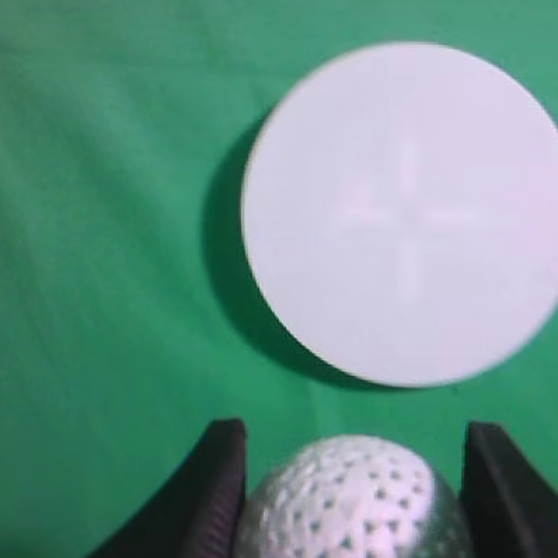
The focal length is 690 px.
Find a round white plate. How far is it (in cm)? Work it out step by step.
Pixel: (412, 212)
Opposite edges: (411, 42), (411, 386)
Apparent size = 386 - 42 = 344 px
Actual size ~ 12.3 cm
Distance = focal length * actual size / apparent size = 690 * 12.3 / 344 = 24.7 cm
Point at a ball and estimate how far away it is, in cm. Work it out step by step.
Pixel: (351, 546)
Opposite edges: (237, 546), (470, 546)
Apparent size = 470 - 237 = 233 px
Actual size ~ 3.4 cm
Distance = focal length * actual size / apparent size = 690 * 3.4 / 233 = 10.1 cm
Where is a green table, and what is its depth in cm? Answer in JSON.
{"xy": [25, 265], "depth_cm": 28.5}
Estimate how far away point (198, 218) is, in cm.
27.2
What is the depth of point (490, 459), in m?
0.10
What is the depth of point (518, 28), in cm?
25.2
